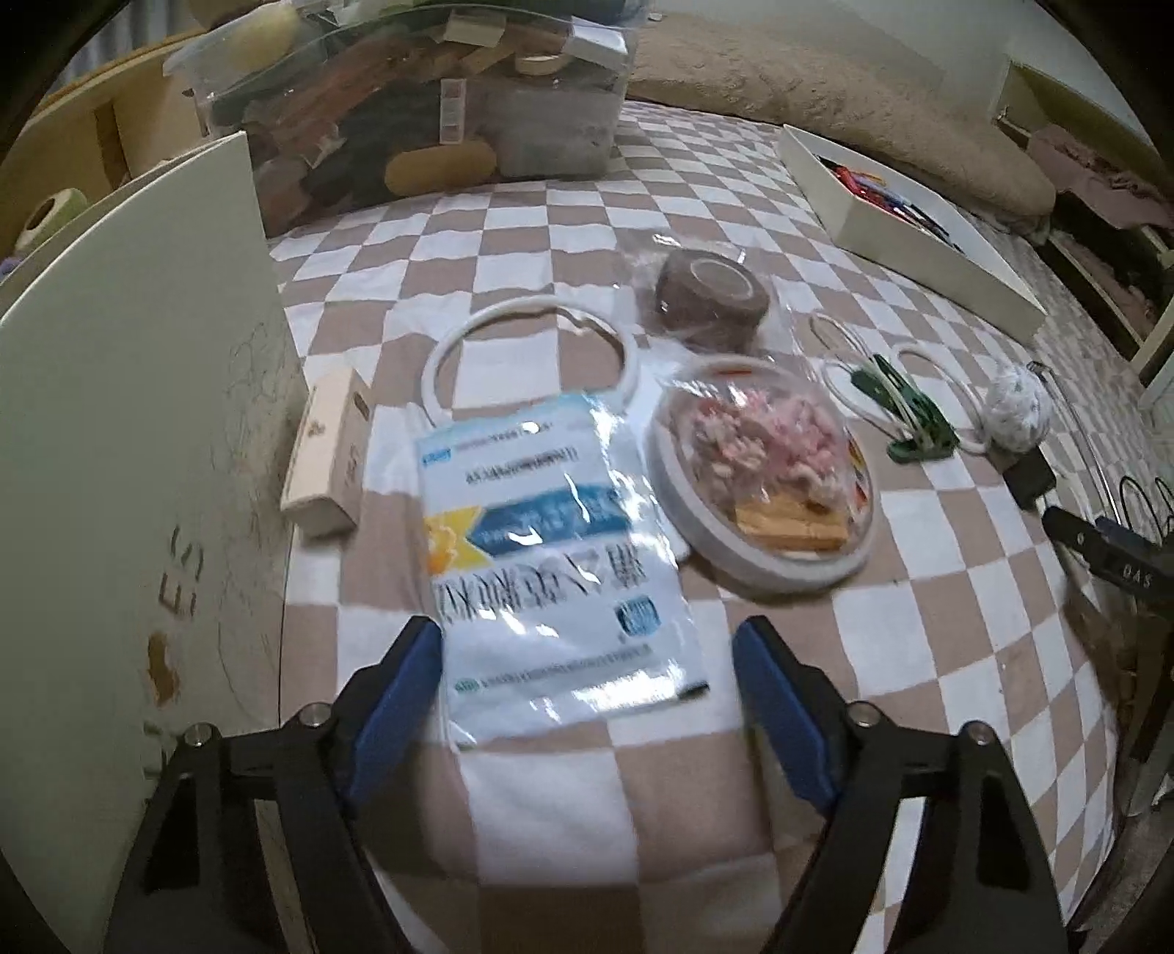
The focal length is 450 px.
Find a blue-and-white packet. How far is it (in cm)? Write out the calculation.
Pixel: (547, 557)
Edge pixels: (433, 595), (667, 536)
Size in the image = √((667 − 433)² + (595 − 536)²) = 241 px
Physical size ≈ 6.6 cm
Distance from the camera = focal length × physical size ÷ size in the image = 450 × 6.6 ÷ 241 = 12.3 cm
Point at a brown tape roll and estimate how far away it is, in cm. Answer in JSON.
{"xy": [712, 296], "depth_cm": 16.3}
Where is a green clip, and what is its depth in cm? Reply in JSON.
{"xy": [920, 414], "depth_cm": 16.0}
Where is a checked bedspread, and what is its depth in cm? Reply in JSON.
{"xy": [954, 587], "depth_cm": 13.0}
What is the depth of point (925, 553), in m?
0.14
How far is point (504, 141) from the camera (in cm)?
26.4
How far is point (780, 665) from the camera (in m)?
0.09
